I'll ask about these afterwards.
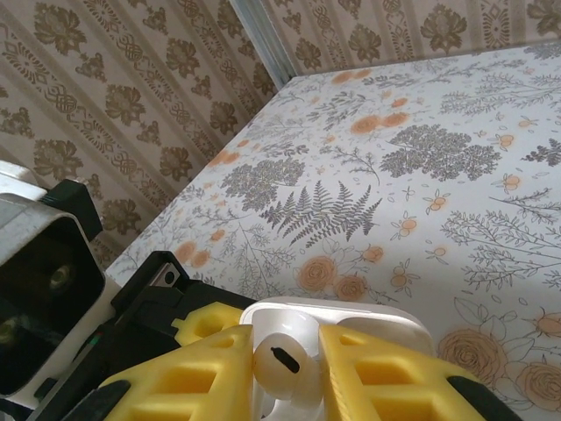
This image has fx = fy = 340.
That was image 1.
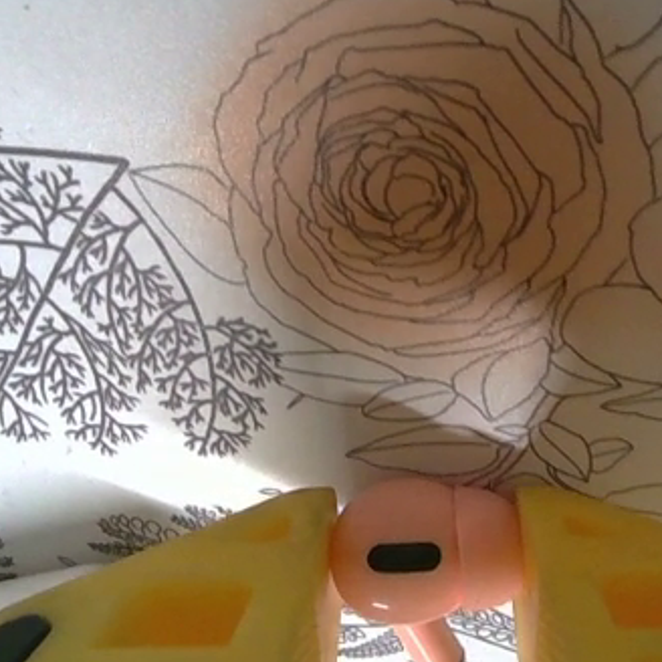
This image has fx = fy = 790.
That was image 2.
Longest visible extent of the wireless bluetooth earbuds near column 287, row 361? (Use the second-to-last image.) approx. 22 millimeters
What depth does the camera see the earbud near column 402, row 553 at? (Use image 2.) approx. 86 millimeters
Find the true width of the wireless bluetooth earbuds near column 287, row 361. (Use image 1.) approx. 14 millimeters
